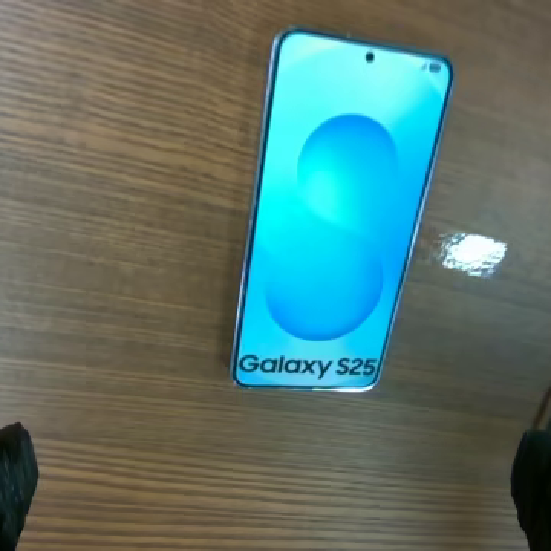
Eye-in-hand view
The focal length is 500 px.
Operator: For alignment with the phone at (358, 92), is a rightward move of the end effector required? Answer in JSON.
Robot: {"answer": true}
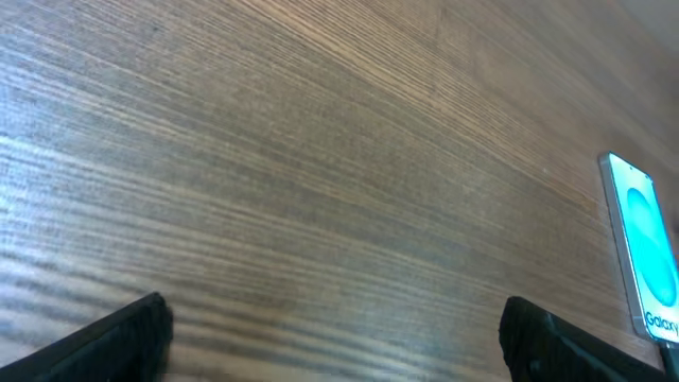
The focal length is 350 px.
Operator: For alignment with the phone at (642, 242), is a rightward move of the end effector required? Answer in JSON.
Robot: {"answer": true}
